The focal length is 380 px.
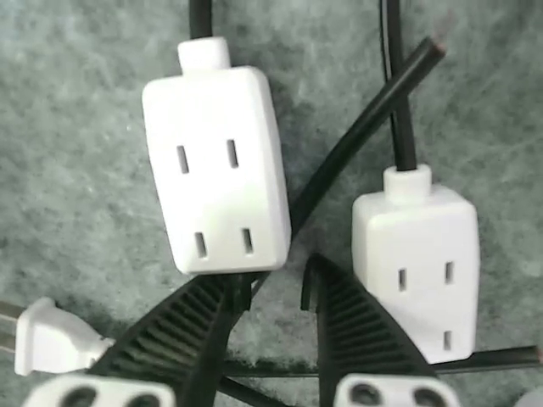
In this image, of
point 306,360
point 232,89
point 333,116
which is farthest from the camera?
point 306,360

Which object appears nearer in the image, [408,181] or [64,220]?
[408,181]

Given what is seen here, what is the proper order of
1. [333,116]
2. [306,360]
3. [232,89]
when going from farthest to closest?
[306,360] → [333,116] → [232,89]

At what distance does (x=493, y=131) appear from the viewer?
11.1 centimetres

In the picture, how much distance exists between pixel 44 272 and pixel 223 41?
10.4 centimetres

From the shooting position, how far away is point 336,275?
0.373 ft

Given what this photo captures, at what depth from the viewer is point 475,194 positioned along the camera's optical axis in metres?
0.12

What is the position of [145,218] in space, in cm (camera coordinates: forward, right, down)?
(12.7, -4.0, 0.6)

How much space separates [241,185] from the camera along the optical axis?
97 mm

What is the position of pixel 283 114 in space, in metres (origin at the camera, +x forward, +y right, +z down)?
(0.113, 0.005, -0.025)

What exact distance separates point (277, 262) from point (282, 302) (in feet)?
0.12

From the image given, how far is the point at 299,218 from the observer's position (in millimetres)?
120

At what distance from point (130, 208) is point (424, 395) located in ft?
0.32

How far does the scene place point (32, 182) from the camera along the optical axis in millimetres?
125

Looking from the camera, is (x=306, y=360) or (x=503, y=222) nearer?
(x=503, y=222)

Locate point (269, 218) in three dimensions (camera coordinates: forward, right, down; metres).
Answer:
(0.099, 0.000, 0.005)

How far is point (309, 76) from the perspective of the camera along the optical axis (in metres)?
0.11

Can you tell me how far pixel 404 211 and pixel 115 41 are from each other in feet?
0.30

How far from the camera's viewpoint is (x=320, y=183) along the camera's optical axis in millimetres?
114

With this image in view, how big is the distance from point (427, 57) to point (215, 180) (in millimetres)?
60

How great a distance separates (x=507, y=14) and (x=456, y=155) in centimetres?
3.8

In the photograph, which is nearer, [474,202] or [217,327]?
[217,327]

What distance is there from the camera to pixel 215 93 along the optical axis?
0.296 feet
